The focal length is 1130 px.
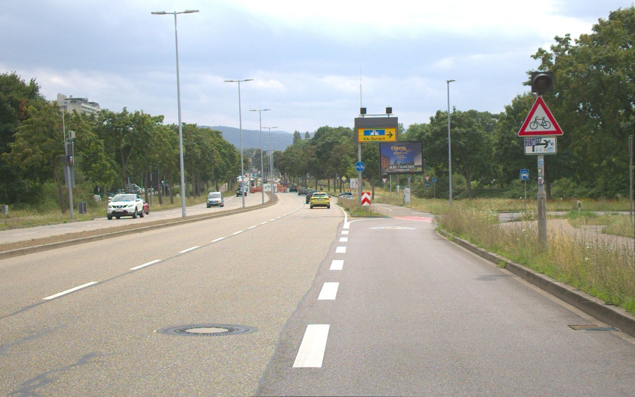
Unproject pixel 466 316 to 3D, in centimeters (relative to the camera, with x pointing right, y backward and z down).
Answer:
(182, -1362, 146)

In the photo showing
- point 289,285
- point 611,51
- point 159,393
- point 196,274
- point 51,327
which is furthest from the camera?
point 611,51

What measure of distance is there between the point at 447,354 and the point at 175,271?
11.3 m

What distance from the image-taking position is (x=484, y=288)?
17.7 metres

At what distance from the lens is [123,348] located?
10.9 m

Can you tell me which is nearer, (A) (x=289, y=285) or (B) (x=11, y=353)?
(B) (x=11, y=353)

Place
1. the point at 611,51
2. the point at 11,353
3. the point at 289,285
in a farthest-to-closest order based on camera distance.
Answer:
1. the point at 611,51
2. the point at 289,285
3. the point at 11,353

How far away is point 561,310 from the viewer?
14501 mm

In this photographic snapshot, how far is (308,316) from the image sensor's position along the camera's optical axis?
531 inches

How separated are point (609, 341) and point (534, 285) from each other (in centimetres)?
700

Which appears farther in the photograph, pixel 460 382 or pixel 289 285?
pixel 289 285

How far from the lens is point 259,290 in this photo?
17110 millimetres

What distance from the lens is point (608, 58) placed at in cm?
6486

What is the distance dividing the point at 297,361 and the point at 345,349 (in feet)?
2.77

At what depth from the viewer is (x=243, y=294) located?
1643 cm

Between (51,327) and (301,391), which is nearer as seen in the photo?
(301,391)

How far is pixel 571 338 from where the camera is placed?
1156cm

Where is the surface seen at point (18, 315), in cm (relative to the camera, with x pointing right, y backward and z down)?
(-358, -1364, 145)

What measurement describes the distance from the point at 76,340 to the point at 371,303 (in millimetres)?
5031

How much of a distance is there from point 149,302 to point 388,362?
5937 millimetres

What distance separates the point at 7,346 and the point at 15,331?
103cm

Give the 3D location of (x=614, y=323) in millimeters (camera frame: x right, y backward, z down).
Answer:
(3420, -12971, 1464)

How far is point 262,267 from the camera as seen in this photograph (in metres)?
22.2
